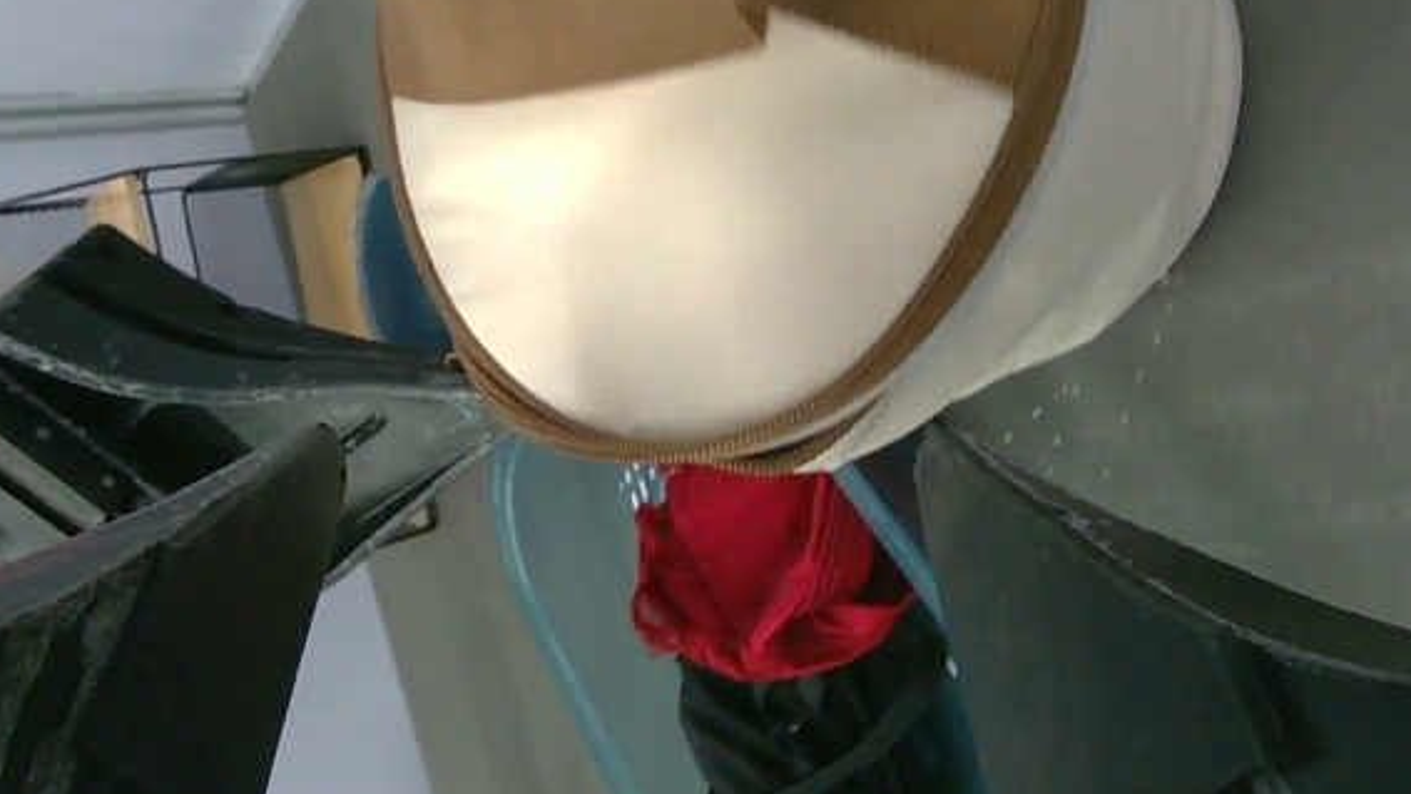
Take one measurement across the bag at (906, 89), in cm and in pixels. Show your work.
Physical size ≈ 22.7 cm
Edges: (386, 89), (1238, 89)
Size in pixels = 1238 − 386 = 852 px
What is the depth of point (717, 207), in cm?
17.6
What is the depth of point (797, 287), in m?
0.167
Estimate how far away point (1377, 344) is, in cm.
25.8
